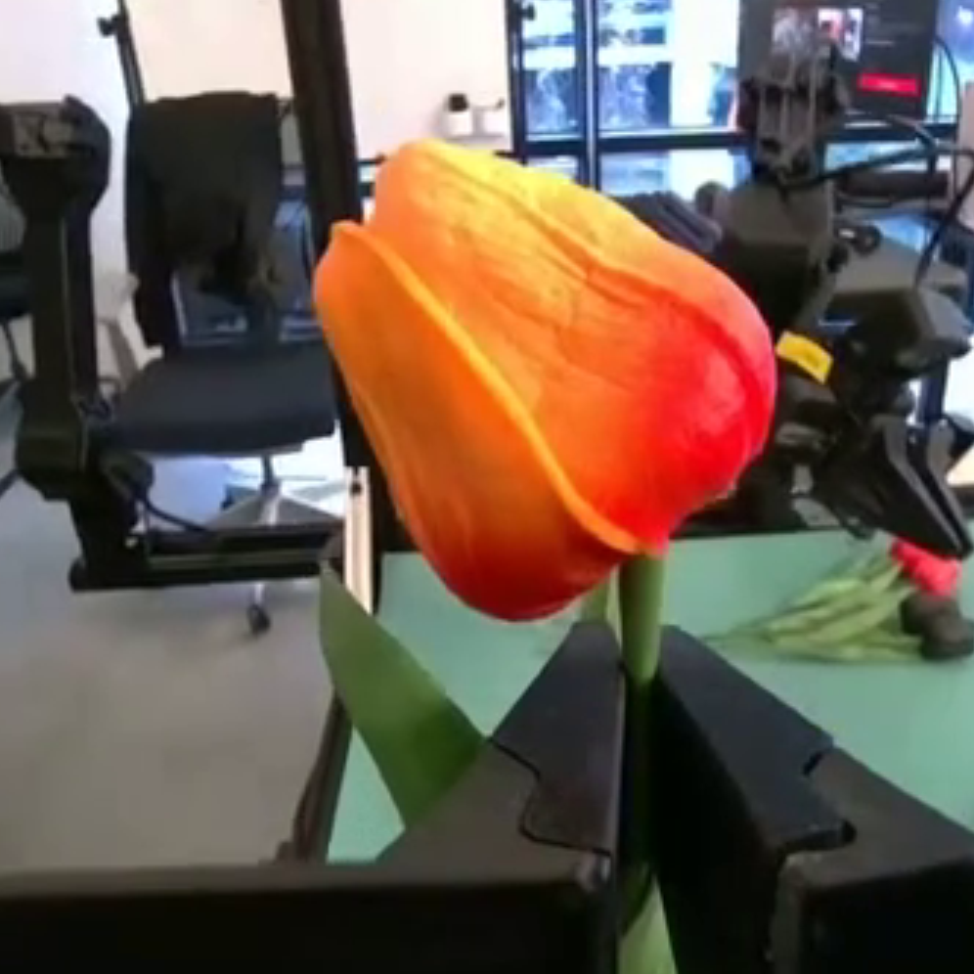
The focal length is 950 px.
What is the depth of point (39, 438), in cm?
81.0
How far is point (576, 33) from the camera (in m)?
3.253
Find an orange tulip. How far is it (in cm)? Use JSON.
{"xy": [555, 359], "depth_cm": 8.6}
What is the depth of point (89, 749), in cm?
198.8
